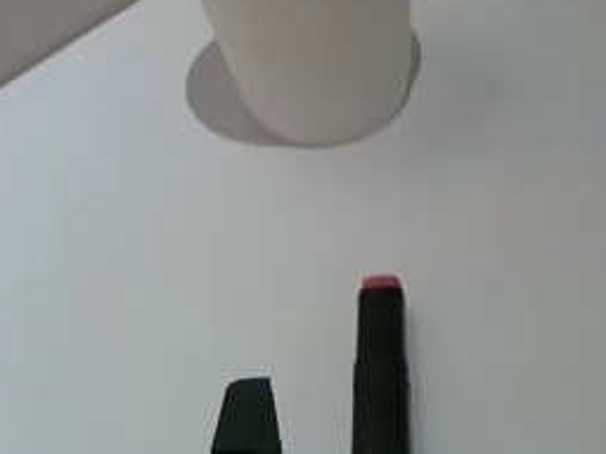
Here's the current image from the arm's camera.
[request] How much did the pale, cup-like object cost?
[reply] I can't tell what it cost from a photo.
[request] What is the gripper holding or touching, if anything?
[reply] Unclear; no grip is plainly visible
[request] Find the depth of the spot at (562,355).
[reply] 27.0 centimeters
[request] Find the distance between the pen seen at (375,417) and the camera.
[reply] 25.3 centimeters
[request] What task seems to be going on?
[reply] The gripper may be picking up a black pen-like object or moving it to the white cup, but one photo can't confirm it.
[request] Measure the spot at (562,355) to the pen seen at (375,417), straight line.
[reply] 5.9 centimeters
